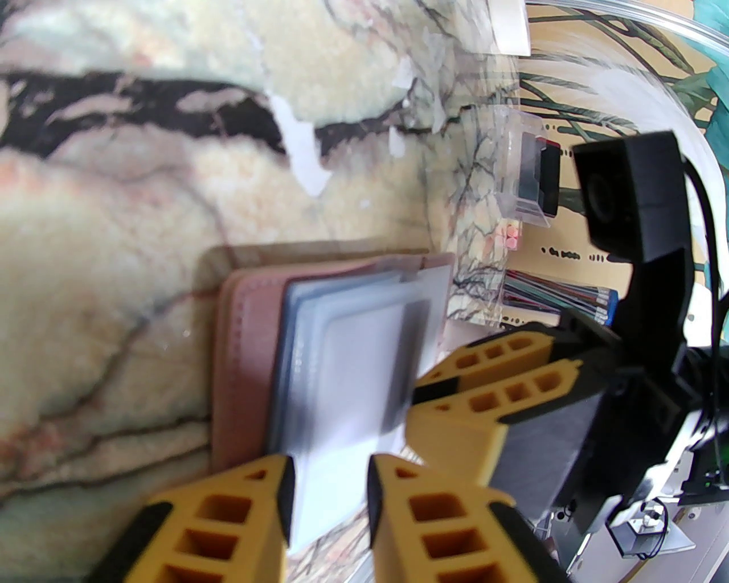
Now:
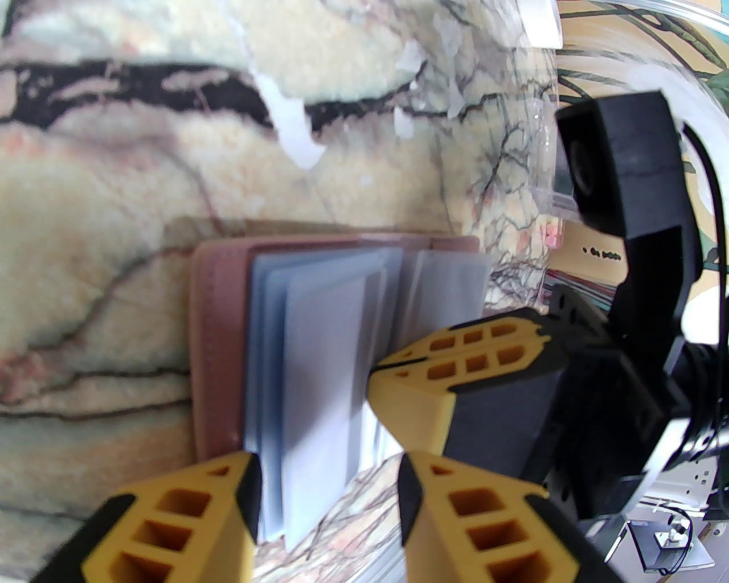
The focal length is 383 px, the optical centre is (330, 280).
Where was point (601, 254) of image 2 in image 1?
[560, 253]
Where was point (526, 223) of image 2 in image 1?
[491, 228]
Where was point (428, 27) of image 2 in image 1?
[418, 41]
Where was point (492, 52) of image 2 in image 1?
[469, 62]
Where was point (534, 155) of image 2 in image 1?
[499, 161]
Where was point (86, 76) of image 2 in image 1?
[93, 93]
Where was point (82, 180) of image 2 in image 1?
[90, 220]
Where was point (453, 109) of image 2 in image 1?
[436, 123]
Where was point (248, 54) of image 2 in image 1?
[264, 72]
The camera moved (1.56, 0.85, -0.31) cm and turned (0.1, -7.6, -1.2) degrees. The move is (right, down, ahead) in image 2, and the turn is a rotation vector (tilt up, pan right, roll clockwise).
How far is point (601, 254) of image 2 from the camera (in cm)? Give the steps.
Same point in image 1: (560, 253)
Lens distortion: too large to triangulate
Depth ≈ 55.4 cm
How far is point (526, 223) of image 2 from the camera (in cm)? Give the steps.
Same point in image 1: (491, 228)
Lens distortion: too large to triangulate
Depth ≈ 33.5 cm
